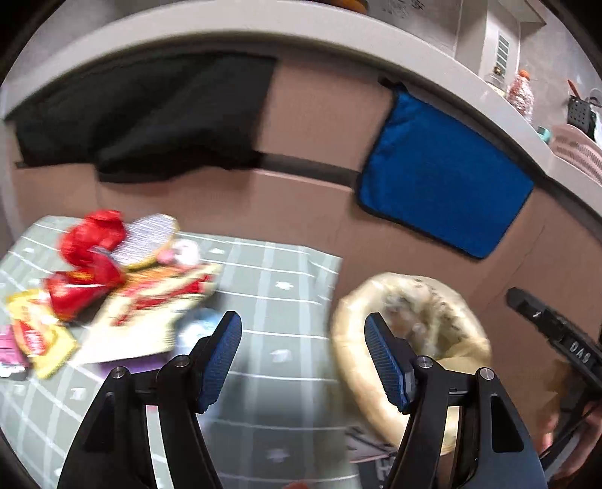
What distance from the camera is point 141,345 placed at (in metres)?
0.118

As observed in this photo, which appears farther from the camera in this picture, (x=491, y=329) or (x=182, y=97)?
(x=491, y=329)

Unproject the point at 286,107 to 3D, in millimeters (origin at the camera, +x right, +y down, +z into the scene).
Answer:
(-19, -182, 245)

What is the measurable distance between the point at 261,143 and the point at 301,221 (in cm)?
12.8

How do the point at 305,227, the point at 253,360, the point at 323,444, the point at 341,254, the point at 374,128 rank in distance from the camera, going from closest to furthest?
the point at 323,444 → the point at 253,360 → the point at 374,128 → the point at 305,227 → the point at 341,254

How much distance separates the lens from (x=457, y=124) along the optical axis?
241mm

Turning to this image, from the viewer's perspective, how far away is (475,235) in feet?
1.156

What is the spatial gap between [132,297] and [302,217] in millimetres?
250

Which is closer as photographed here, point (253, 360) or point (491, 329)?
point (253, 360)

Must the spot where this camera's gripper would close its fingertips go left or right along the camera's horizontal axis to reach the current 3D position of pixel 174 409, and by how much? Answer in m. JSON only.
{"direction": "left", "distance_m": 0.037}

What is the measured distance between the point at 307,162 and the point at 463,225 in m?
0.296

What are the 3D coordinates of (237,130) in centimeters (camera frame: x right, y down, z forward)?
(-7.2, -13.9, 22.7)

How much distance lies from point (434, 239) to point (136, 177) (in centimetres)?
50.4

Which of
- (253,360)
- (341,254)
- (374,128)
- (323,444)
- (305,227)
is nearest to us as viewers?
(323,444)

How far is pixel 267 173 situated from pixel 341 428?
1.019ft

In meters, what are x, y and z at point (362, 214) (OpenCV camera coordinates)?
(0.092, -0.060, 0.338)

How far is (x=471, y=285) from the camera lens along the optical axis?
44.1cm

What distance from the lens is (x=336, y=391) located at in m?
0.189

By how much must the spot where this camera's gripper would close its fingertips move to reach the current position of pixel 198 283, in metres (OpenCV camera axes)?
(-0.085, -0.011, 0.046)

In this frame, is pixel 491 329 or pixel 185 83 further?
pixel 491 329

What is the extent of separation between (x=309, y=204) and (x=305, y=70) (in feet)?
0.619

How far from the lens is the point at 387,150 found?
0.875 feet

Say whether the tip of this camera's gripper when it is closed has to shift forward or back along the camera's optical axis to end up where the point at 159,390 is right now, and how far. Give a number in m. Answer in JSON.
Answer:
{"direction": "back", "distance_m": 0.075}

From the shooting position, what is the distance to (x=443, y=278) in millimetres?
422

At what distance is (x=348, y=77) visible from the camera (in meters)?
0.221

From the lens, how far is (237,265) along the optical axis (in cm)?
30.3

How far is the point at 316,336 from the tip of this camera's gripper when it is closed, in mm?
120
